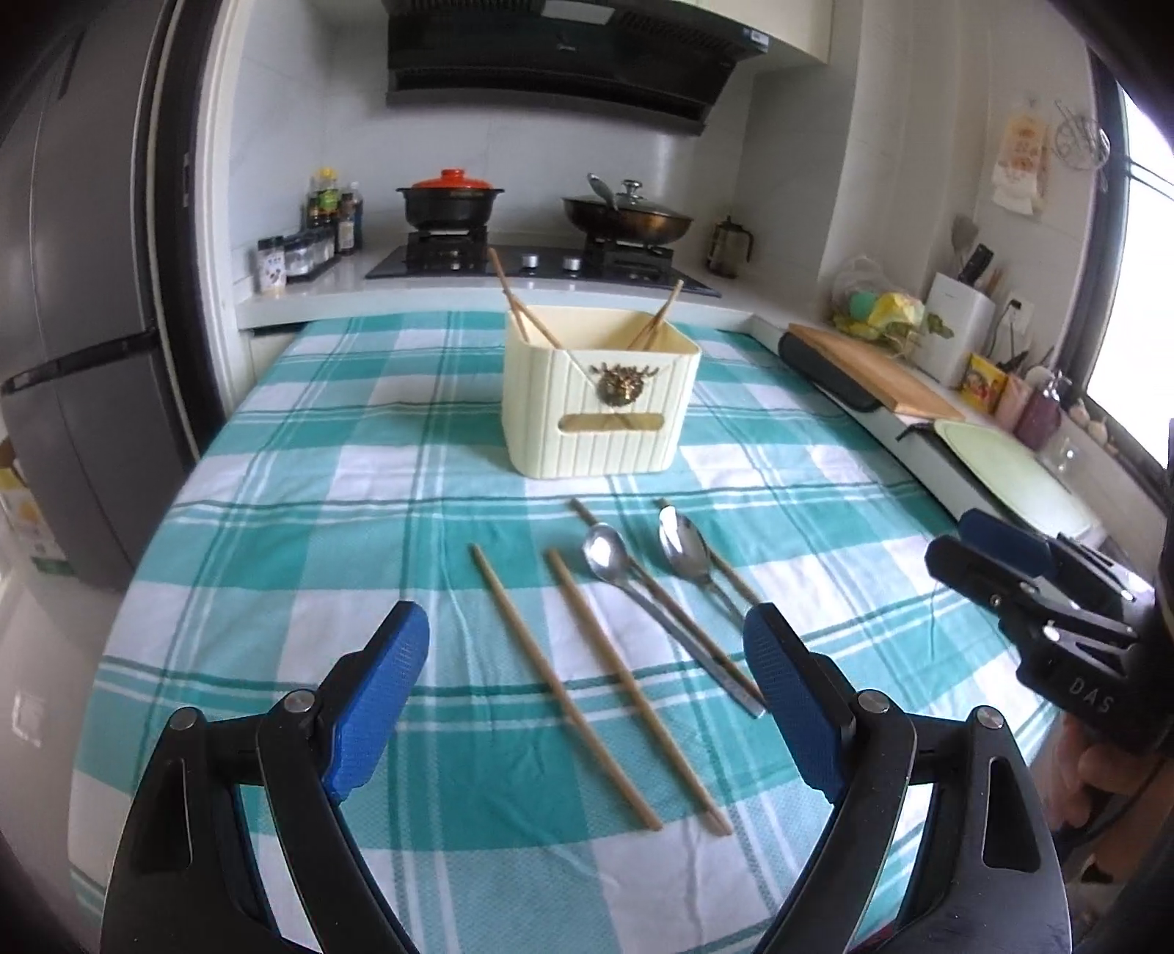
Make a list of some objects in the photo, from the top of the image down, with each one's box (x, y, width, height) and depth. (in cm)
1. black pot: [397, 186, 106, 45]; 81.5 cm
2. glass kettle: [706, 215, 48, 63]; 118.5 cm
3. black gas stove: [365, 230, 356, 67]; 86.3 cm
4. cream plastic basket: [502, 306, 198, 172]; 37.6 cm
5. wooden cutting board: [788, 324, 177, 96]; 60.1 cm
6. metal spoon: [659, 506, 85, 118]; 34.3 cm
7. metal spoon: [582, 523, 183, 195]; 32.6 cm
8. wooden chopstick: [470, 544, 193, 287]; 28.4 cm
9. wooden chopstick: [545, 549, 189, 287]; 29.0 cm

